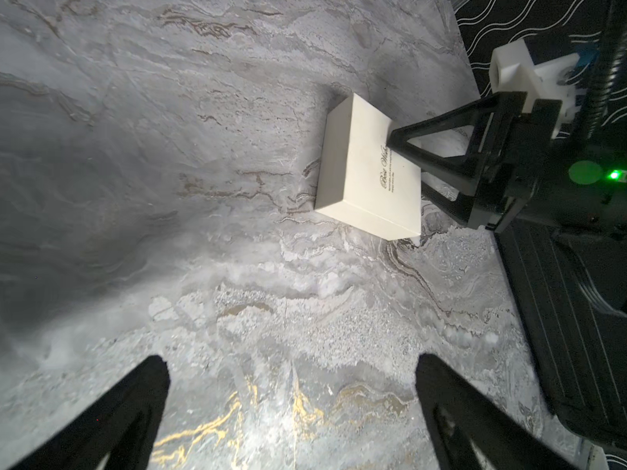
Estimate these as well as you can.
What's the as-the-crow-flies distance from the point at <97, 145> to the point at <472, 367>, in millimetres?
405 mm

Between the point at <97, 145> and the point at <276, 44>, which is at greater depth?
The point at <276, 44>

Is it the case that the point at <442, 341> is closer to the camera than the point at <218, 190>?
No

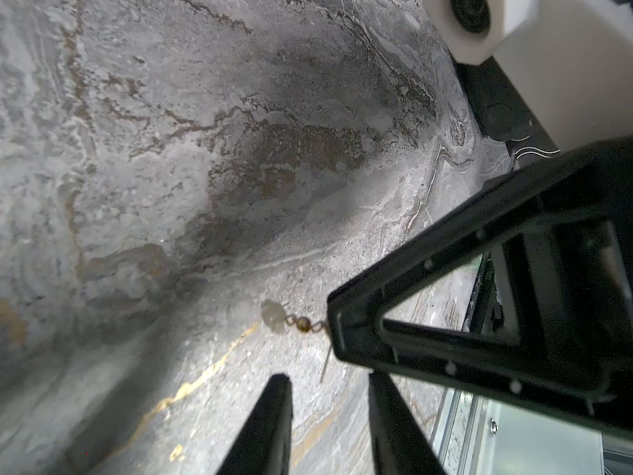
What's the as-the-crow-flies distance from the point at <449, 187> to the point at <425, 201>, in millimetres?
60 mm

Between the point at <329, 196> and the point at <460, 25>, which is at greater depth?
The point at <329, 196>

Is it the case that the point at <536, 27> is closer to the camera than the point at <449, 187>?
Yes

